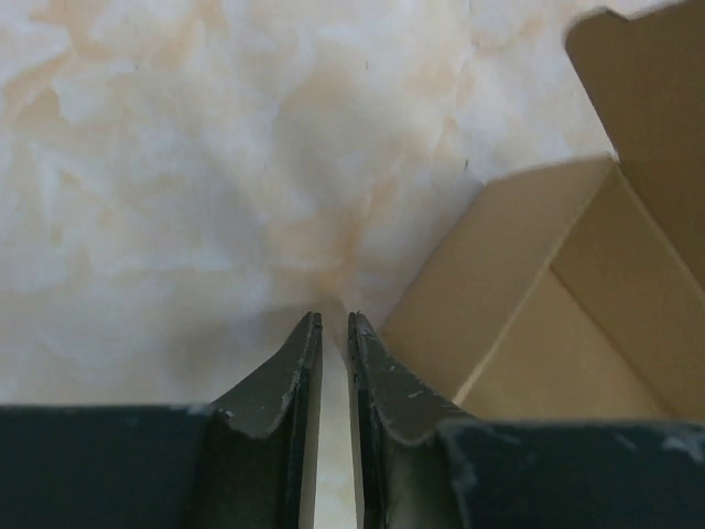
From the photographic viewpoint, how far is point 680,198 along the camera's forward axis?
0.13 meters

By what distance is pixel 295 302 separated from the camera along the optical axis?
0.490ft

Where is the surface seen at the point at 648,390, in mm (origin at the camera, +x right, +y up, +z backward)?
(125, -53, -205)

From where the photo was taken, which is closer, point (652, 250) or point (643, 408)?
point (652, 250)

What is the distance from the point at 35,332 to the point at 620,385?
21.2 cm

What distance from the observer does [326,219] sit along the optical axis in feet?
0.51

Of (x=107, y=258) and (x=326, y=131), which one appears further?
(x=326, y=131)

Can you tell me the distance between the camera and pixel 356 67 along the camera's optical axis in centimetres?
15.8

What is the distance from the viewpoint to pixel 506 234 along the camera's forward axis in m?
0.15

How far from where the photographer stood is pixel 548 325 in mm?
186

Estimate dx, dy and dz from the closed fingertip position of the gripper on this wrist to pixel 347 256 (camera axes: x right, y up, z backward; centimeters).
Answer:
(0.4, 2.2, -0.8)

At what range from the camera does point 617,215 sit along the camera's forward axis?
0.495 ft

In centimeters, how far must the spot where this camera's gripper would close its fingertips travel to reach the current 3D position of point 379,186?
5.0

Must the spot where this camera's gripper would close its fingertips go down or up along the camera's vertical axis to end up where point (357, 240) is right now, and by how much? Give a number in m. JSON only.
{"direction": "up", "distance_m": 0.027}

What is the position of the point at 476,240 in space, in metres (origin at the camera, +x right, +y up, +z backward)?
(0.041, 0.008, -0.160)

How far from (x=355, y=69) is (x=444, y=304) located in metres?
0.08

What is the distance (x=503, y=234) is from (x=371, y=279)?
45 mm

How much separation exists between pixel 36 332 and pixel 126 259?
2.8 cm

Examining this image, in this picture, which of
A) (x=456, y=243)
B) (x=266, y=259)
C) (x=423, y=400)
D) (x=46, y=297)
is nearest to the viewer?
(x=423, y=400)

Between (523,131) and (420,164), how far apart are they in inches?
2.09

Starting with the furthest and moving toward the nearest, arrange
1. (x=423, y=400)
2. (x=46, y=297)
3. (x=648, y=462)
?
(x=46, y=297) > (x=423, y=400) > (x=648, y=462)

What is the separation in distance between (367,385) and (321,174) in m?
0.08

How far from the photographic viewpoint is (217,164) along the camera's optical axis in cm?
13.8

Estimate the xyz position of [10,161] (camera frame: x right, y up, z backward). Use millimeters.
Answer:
(-85, 26, -114)

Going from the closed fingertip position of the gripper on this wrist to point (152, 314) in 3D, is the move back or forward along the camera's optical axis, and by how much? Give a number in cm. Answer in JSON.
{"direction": "back", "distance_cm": 1.9}

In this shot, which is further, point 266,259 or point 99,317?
point 266,259

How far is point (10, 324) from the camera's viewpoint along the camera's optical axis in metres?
0.12
